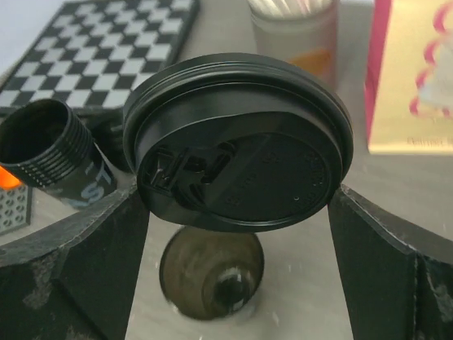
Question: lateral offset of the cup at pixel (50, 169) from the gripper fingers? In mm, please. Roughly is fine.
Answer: 194 millimetres to the left.

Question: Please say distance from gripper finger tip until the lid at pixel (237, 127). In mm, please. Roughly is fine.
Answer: The lid at pixel (237, 127) is 48 millimetres away.

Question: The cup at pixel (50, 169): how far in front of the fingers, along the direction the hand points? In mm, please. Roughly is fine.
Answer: 130 millimetres or so.

